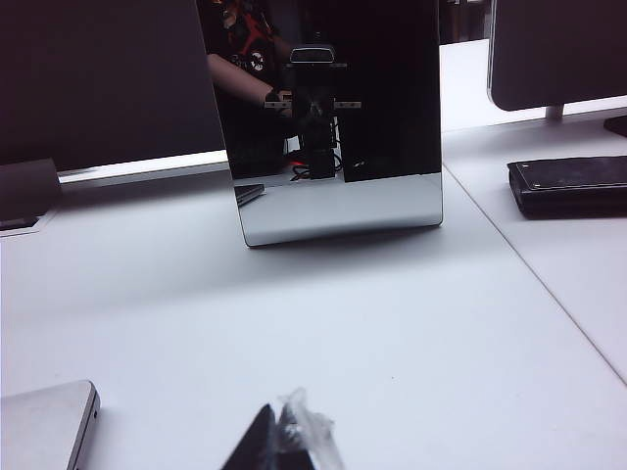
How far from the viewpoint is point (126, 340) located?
34.5 cm

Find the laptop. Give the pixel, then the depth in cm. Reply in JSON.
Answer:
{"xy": [44, 423], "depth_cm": 25.8}

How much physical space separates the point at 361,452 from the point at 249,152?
26.1cm

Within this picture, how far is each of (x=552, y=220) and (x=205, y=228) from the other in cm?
35.3

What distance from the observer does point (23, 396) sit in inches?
10.98

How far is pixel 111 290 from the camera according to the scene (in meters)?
0.41

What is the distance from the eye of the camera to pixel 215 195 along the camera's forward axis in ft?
1.88

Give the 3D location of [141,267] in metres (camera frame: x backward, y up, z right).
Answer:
(-0.436, -0.033, -0.173)

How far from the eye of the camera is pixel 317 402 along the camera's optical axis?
0.27 metres

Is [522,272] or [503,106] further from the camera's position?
[503,106]

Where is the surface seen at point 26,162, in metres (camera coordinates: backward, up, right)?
(-0.612, 0.098, -0.400)

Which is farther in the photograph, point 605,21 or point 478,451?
point 605,21

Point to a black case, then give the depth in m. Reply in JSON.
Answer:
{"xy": [567, 185], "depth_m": 0.425}

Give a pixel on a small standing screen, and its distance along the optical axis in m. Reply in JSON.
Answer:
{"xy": [327, 117], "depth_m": 0.386}

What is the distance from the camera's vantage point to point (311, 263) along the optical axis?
1.336 ft

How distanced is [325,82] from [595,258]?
10.35 inches

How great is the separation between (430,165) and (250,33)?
193 mm

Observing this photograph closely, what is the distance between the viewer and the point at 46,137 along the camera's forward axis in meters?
0.63

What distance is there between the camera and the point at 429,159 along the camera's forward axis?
408mm
